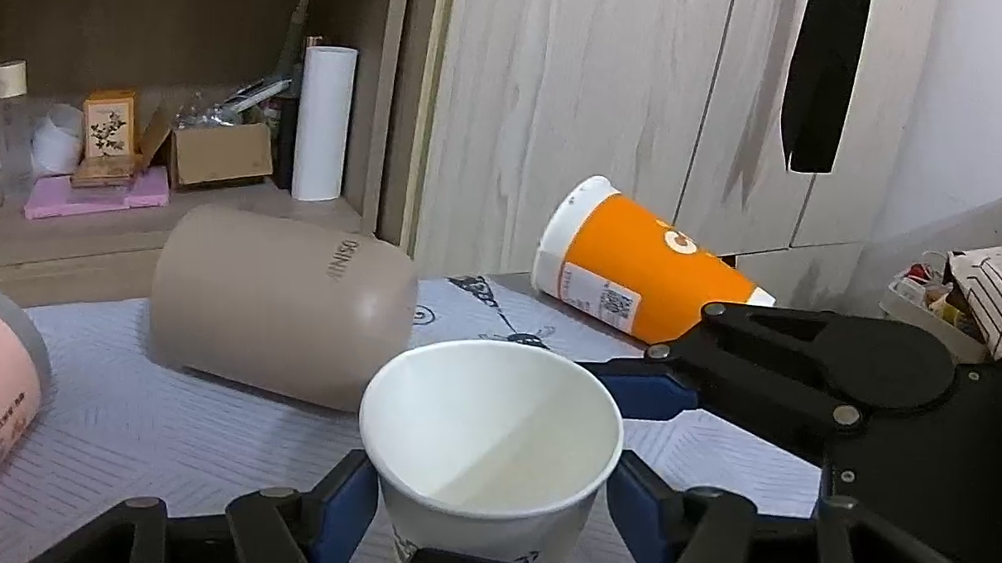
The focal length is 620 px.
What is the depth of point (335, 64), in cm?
61.0
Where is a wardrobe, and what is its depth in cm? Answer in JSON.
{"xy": [647, 16], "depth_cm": 61.7}
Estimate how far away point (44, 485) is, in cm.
18.7
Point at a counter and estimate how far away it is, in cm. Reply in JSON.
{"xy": [166, 420], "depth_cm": 23.5}
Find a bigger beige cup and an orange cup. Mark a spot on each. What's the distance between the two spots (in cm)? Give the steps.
Bigger beige cup: at (281, 312), depth ≈ 22.8 cm
Orange cup: at (638, 270), depth ≈ 34.3 cm
Offset in the image plane ≈ 16.6 cm
Depth offset = 34.3 - 22.8 = 11.5 cm
Distance = sqrt(offset in the image plane^2 + depth offset^2) = sqrt(16.6^2 + 11.5^2) = 20.2 cm
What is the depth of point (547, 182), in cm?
67.8
